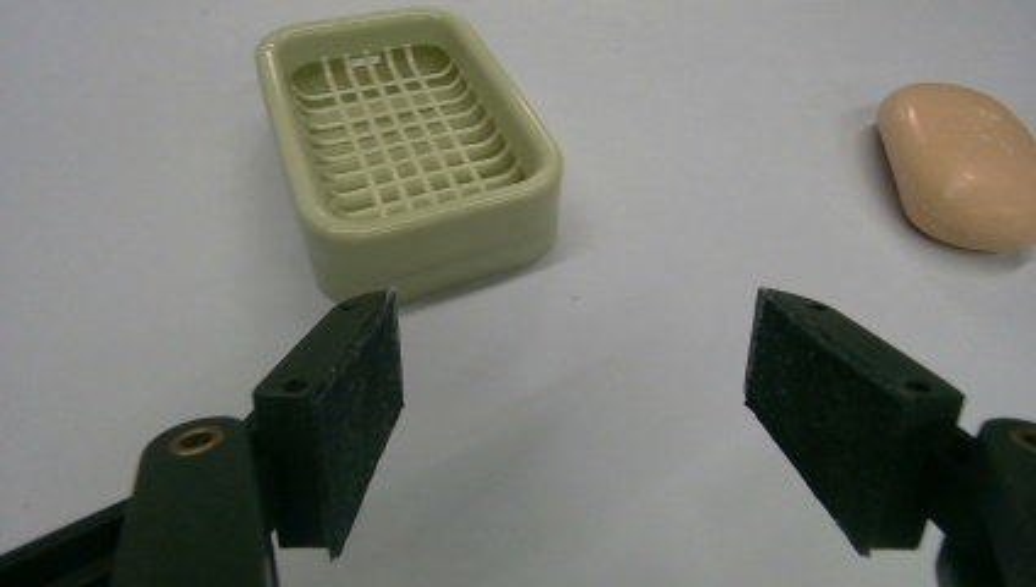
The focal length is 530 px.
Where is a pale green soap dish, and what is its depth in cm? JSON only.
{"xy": [421, 155], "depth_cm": 19.1}
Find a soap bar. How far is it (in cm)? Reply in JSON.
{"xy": [959, 140], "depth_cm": 20.5}
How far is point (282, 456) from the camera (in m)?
0.067
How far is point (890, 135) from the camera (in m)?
0.220
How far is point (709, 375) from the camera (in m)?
0.165
